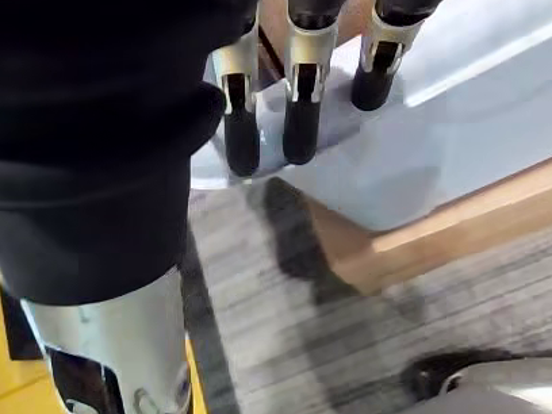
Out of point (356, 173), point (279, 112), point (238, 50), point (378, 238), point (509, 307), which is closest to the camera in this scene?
point (238, 50)

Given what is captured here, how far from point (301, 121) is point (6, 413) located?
0.58 m

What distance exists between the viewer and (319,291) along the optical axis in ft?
2.11

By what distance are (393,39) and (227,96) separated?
0.166 feet

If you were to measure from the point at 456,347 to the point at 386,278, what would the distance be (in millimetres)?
130

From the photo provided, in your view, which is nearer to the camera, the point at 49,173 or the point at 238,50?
the point at 49,173

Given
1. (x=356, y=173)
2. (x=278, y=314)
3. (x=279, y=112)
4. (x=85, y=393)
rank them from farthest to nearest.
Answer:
(x=278, y=314)
(x=356, y=173)
(x=279, y=112)
(x=85, y=393)

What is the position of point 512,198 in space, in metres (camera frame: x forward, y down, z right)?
(0.419, -0.009, 0.227)

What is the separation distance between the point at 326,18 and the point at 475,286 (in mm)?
555

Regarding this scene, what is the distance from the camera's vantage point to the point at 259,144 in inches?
5.72

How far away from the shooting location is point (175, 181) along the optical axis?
0.06m

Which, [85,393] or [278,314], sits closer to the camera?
[85,393]

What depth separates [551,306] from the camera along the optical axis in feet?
1.77

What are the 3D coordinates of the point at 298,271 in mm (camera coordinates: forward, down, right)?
(664, 102, 35)

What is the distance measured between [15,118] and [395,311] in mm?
606

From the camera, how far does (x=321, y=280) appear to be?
64.7cm

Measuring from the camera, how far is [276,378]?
626 millimetres

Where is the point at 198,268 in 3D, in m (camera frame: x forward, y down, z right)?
(0.728, 0.109, -0.140)

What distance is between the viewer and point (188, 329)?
2.286 feet

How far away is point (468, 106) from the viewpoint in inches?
7.81

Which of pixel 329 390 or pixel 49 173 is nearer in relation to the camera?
pixel 49 173

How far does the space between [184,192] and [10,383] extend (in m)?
0.60

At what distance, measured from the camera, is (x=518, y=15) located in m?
0.16
